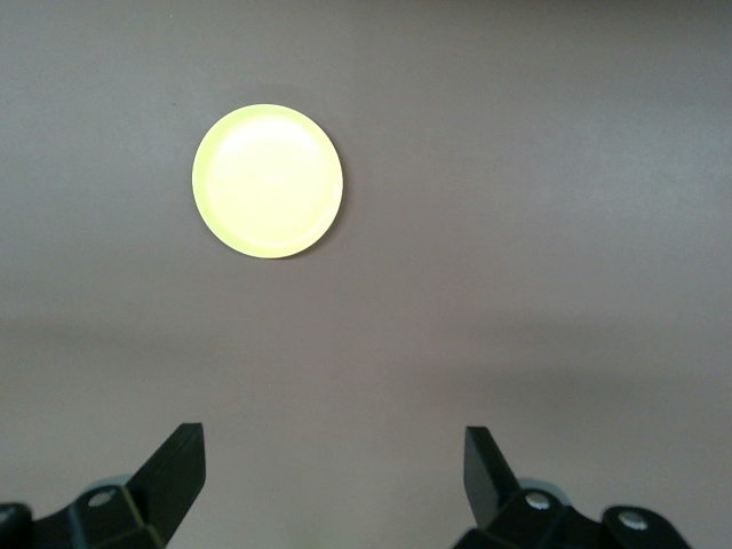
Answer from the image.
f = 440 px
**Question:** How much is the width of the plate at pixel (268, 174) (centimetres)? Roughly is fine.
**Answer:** 18 centimetres or so.

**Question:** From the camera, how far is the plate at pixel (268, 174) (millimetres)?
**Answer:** Roughly 548 millimetres.

